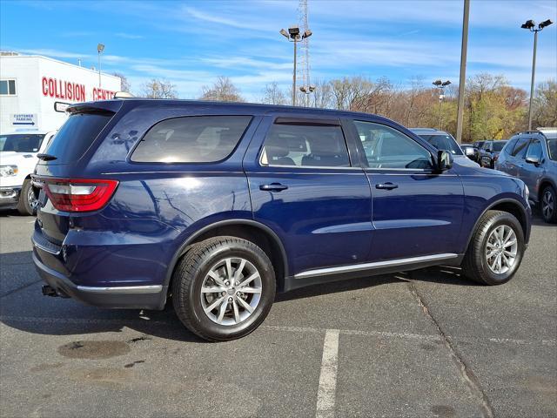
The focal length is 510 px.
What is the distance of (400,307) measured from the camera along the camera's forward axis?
184 inches

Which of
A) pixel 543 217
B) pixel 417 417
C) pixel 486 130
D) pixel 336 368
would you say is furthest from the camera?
pixel 486 130

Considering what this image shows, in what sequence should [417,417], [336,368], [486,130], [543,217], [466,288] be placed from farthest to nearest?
1. [486,130]
2. [543,217]
3. [466,288]
4. [336,368]
5. [417,417]

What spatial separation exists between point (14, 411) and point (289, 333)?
200cm

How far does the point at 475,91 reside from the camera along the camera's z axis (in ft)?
228

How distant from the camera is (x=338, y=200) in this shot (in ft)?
13.8

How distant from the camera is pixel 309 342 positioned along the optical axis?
3.89 meters

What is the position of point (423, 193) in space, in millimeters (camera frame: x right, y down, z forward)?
(1347, -142, 4703)

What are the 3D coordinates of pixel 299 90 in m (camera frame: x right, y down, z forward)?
(1.56, -8.69, 37.00)

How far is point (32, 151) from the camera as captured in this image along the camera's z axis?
37.0ft

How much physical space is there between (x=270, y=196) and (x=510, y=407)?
2117 mm

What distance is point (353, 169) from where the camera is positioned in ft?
14.4

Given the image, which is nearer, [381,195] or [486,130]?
[381,195]

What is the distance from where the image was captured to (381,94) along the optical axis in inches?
1128

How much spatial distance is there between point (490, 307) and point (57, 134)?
4.09 m

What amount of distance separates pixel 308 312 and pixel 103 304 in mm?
1835

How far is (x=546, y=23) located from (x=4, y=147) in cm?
2890

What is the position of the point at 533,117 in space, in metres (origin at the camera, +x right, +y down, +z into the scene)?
(32.18, -11.61, 63.94)

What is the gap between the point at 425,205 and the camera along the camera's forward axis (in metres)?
4.71

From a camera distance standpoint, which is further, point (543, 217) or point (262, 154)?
point (543, 217)

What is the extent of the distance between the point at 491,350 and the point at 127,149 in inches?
119

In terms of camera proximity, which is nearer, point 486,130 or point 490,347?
point 490,347

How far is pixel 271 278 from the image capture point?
4004mm
